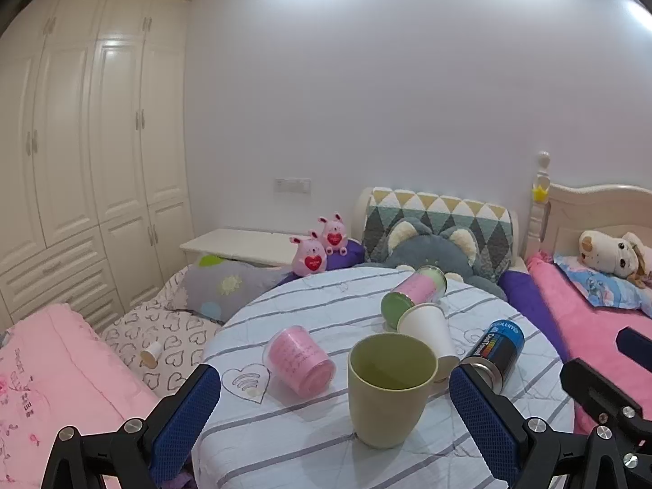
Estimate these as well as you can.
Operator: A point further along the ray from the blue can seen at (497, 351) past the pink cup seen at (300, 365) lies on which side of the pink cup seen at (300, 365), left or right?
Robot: left
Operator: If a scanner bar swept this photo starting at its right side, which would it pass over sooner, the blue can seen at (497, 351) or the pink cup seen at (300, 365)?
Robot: the blue can
